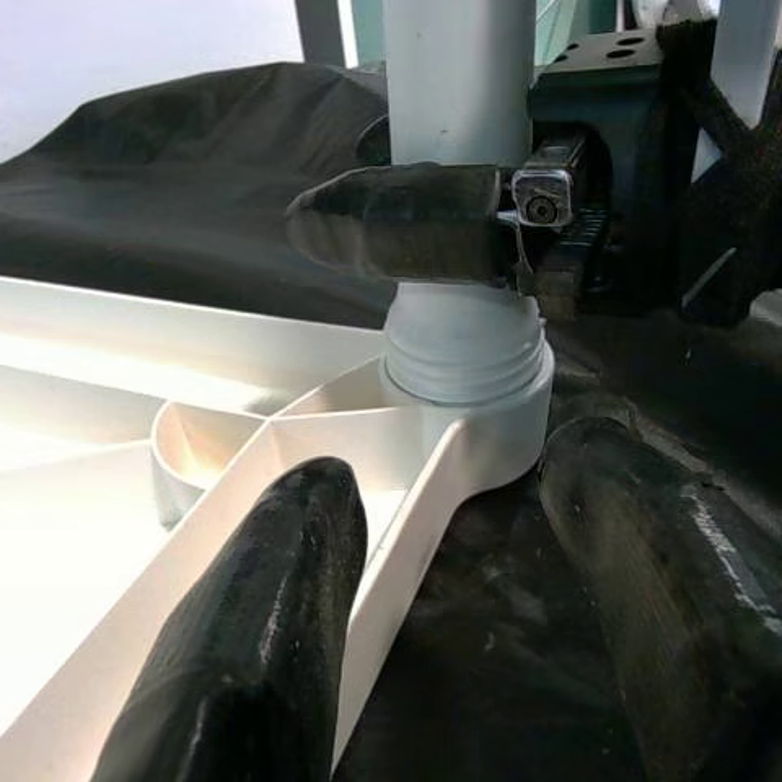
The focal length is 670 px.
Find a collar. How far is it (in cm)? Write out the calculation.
Location: (465, 349)
Edges: (386, 343), (546, 347)
Span in pixels = √((546 - 386)² + (347 - 343)²) = 160 px
True span ≈ 4.8 cm
Depth = focal length · true span / span in pixels = 670 · 4.8 / 160 = 20.1 cm
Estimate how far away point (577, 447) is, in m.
0.090
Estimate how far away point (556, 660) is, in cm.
16.6
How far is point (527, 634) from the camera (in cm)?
17.2
